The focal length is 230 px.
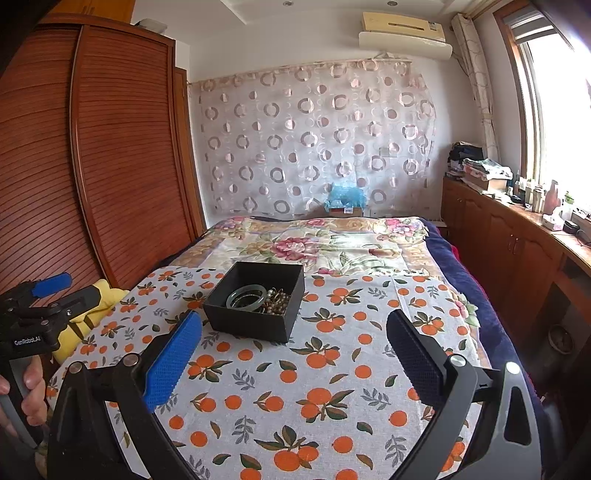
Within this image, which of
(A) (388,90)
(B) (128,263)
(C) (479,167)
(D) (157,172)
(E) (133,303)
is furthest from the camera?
(A) (388,90)

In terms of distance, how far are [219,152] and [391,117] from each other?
169.2cm

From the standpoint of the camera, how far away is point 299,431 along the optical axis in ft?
0.607

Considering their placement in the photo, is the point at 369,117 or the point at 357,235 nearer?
the point at 357,235

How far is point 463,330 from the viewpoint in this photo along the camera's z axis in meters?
0.267

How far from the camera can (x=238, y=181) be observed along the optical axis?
2189 millimetres

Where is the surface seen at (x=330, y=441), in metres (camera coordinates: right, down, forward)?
(0.037, 0.199, 0.171)

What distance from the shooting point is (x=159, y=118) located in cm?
98.2

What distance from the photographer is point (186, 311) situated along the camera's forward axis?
380 millimetres

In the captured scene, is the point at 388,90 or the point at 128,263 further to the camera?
the point at 388,90

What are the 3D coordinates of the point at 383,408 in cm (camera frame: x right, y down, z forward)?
(10.0, 18.0, 19.5)

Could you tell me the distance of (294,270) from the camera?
0.388m

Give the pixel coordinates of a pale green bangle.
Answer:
(246, 295)

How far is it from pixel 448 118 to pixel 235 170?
2173 mm

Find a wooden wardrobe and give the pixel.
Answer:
[92,166]

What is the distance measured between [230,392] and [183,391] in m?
0.066

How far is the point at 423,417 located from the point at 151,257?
1.265 meters

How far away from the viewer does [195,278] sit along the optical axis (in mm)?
480

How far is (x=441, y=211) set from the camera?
6.200ft
